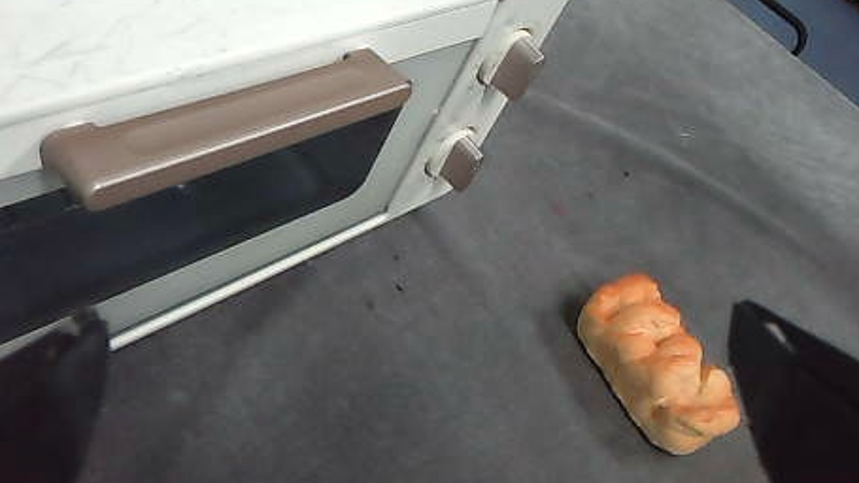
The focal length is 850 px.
**What distance separates the bread from the camera? Roughly is fine. Answer N/A if you can't see it.**
Roughly 49 centimeters

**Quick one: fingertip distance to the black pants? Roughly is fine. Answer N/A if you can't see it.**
N/A

